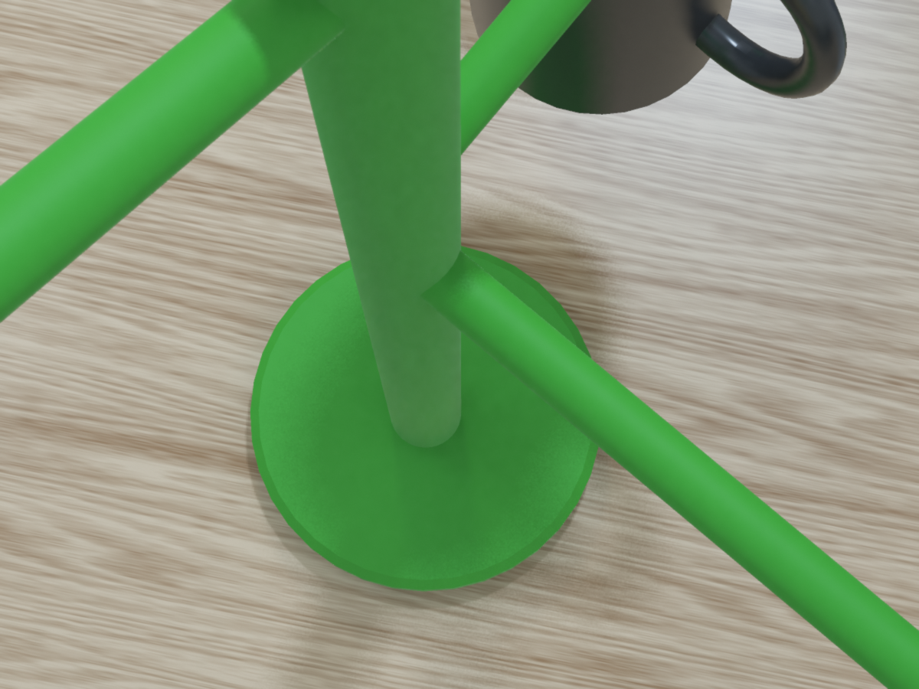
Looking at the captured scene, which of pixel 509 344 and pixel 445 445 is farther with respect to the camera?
pixel 445 445

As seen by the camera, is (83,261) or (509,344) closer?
(509,344)

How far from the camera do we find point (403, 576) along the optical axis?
634 mm

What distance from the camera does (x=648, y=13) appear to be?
0.468m

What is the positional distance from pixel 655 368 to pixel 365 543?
0.112 m

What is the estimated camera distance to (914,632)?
0.382 meters

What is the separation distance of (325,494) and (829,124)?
0.687 ft

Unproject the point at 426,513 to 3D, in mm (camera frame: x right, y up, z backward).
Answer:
(-11, -54, -637)

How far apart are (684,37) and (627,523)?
0.205 metres

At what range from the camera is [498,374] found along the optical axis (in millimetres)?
645

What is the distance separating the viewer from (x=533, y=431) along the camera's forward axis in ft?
2.106

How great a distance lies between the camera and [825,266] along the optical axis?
0.665m

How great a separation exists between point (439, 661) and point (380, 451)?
7.0 centimetres

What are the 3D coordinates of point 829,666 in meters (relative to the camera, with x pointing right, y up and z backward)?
(0.119, -0.103, -0.643)

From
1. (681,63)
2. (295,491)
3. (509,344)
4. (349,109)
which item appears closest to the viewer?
(349,109)

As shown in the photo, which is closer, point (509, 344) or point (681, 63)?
point (509, 344)

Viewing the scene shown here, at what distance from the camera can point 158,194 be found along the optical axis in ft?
2.198

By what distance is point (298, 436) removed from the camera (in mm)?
642

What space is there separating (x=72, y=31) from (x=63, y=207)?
48.5cm

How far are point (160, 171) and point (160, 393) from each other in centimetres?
44.4

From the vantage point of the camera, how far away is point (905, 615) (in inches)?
25.41

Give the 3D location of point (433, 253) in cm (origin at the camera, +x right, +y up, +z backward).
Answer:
(-0.5, 1.7, -37.0)

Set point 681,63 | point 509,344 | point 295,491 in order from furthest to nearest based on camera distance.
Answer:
point 295,491, point 681,63, point 509,344
